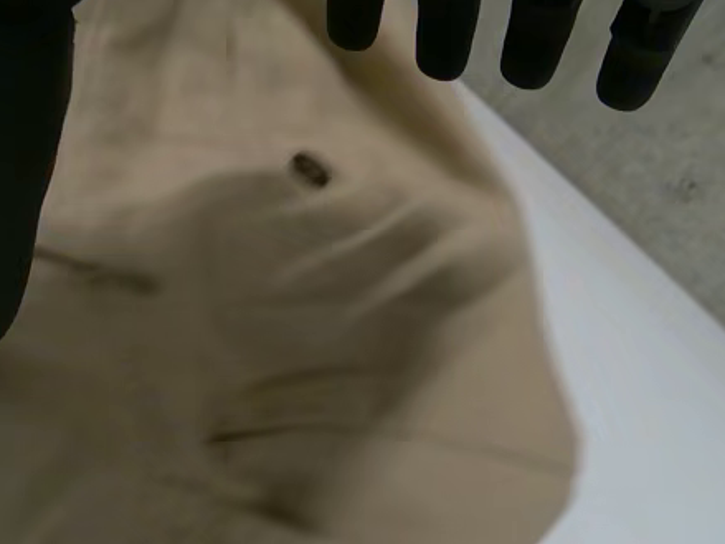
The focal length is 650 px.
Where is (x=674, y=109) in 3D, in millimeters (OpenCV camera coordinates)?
(307, -159, 665)

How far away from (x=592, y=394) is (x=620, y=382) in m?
0.046

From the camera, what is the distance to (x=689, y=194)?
670 mm

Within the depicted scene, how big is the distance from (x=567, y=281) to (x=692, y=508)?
0.181 m

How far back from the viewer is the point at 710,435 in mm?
428

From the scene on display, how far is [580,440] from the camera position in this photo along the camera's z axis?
1.014ft

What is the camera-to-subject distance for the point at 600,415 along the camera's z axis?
353mm

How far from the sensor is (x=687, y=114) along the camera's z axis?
66.0 centimetres

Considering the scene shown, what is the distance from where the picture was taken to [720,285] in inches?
26.36

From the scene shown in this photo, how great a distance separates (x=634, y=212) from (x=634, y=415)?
37.2 cm

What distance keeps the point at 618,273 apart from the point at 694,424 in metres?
0.177

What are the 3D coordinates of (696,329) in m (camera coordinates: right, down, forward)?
(0.300, 0.053, 0.600)

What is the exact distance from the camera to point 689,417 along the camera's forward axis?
1.411 ft

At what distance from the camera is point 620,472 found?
12.71 inches

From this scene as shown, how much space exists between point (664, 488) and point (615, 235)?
380mm

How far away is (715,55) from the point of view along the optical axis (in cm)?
63.9

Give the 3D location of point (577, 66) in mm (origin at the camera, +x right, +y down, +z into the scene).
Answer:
(224, -214, 703)
